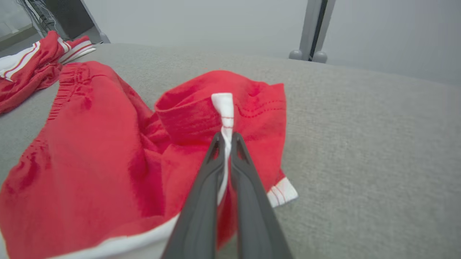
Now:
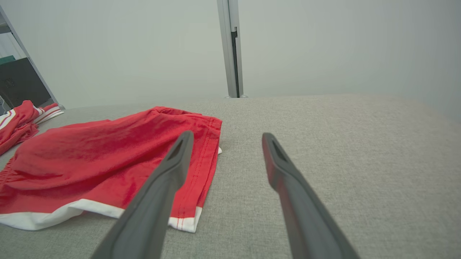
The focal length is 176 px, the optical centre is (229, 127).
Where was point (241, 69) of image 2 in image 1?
[332, 10]
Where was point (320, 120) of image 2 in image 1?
out of view
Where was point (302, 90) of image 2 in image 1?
[418, 58]
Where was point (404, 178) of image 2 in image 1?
out of view
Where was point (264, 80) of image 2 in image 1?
[363, 32]
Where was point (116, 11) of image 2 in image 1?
out of view
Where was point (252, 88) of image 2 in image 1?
[338, 42]
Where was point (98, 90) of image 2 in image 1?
[139, 20]
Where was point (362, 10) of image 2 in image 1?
out of view
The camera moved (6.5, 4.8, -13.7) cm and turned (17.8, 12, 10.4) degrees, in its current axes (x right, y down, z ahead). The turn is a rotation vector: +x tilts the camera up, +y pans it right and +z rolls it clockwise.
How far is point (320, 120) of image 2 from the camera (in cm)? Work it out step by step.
In image 1: out of view, so can't triangulate
Estimated depth ≈ 30.5 cm
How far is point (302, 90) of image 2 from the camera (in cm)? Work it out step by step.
In image 1: (418, 58)
Lens distortion: too large to triangulate
Estimated depth ≈ 68.4 cm
